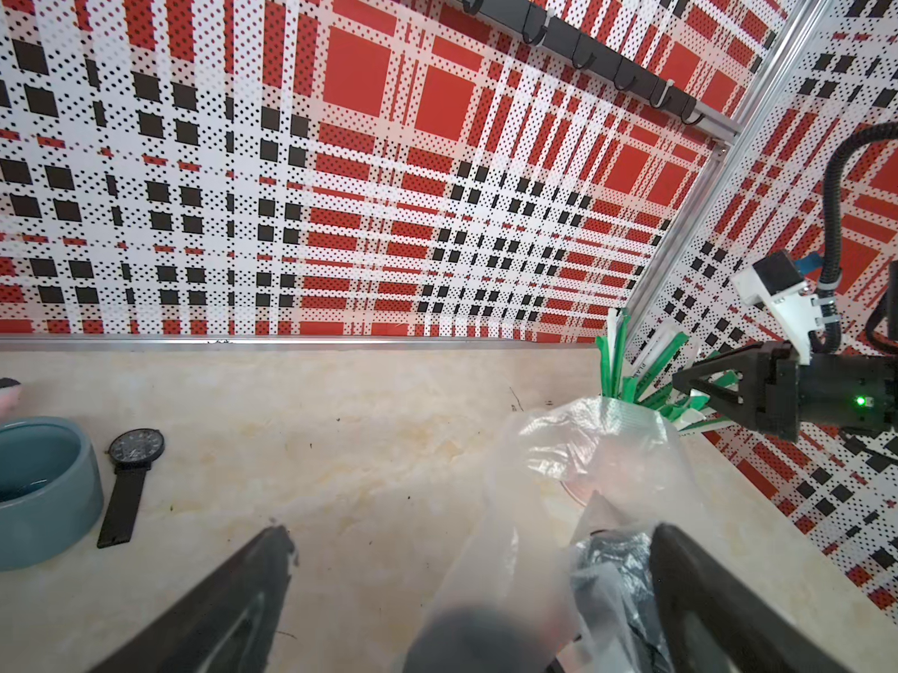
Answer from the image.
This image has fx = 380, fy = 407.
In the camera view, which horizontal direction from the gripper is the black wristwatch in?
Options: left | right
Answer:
left
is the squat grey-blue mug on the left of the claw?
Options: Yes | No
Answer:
Yes
